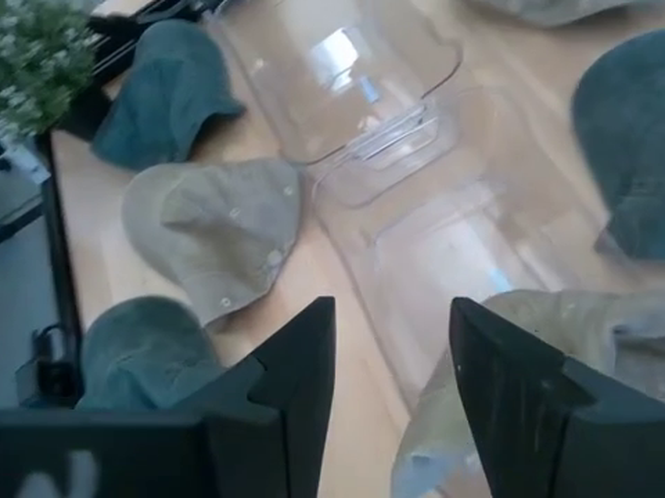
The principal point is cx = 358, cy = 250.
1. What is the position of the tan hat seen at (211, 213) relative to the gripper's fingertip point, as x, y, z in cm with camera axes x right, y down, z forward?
(-16.1, -5.4, 35.0)
